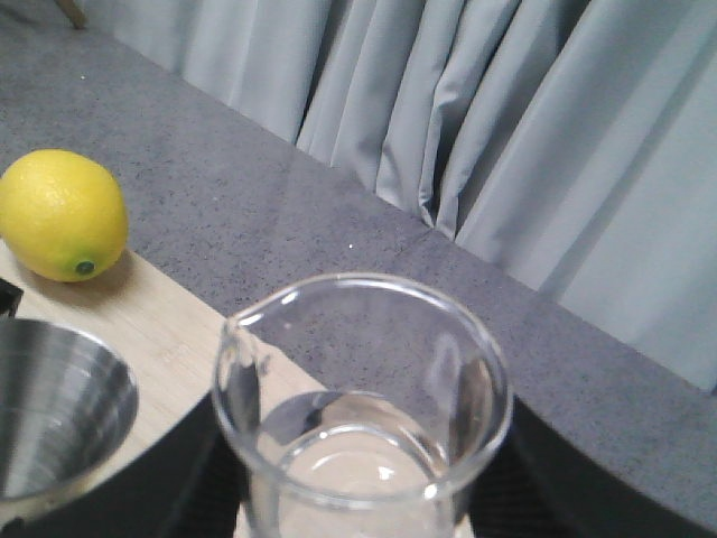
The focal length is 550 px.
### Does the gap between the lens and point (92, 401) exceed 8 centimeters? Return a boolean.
true

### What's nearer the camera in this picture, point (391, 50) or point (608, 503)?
point (608, 503)

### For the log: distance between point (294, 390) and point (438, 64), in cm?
roughly 49.8 centimeters

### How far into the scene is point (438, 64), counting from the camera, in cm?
roughly 54.8 centimeters

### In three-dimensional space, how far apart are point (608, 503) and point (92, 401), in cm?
roughly 14.3 centimeters

